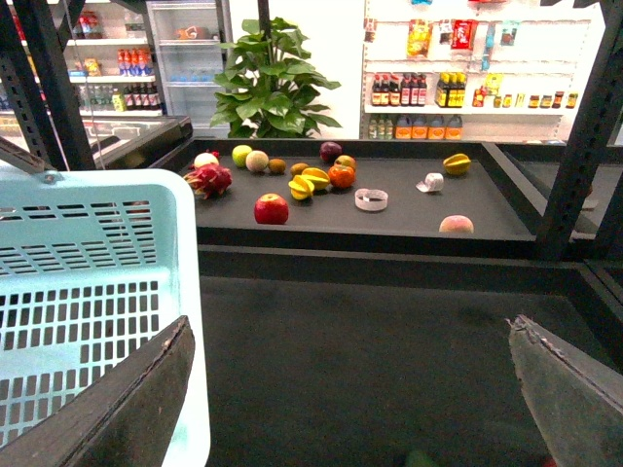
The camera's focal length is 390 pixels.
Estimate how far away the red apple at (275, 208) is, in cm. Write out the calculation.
Physical span: about 9.5 cm
Edge pixels: (253, 208), (288, 208)
Span in the image = 288 - 253 = 35 px
Distance = focal length * physical span / span in the image = 390 * 9.5 / 35 = 105.9 cm
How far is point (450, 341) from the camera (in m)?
0.699
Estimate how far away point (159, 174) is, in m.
0.366
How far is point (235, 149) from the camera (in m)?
1.467
